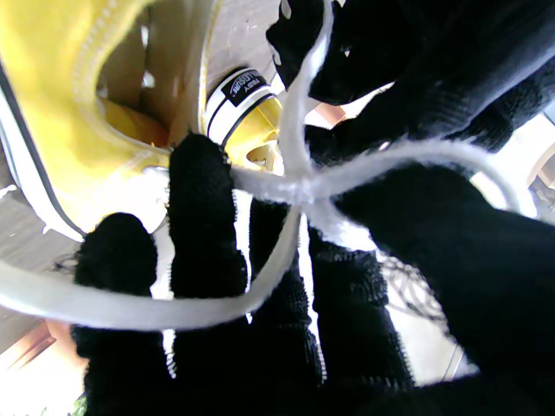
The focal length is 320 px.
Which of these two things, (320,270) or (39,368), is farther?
(39,368)

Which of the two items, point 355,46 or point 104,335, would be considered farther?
point 355,46

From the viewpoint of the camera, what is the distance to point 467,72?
8.7cm

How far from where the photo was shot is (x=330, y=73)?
12.0 centimetres

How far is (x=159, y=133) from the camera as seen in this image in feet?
0.502

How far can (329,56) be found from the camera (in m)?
0.121

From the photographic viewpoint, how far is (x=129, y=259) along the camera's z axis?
0.084 m

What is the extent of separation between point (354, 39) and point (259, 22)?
4.91 inches

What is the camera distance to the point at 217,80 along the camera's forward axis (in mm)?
237

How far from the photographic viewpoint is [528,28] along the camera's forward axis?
0.270 ft

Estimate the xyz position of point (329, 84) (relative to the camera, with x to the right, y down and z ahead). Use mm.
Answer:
(19, -46, 119)

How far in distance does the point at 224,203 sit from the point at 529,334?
0.228 feet

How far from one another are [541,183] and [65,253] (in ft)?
3.546

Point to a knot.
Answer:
(302, 188)

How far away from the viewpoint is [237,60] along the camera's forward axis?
0.236 metres

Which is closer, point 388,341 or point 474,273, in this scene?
point 474,273

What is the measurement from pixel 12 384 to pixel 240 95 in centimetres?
43.5

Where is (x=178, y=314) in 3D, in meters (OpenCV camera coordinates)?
(-0.026, 0.028, 0.081)
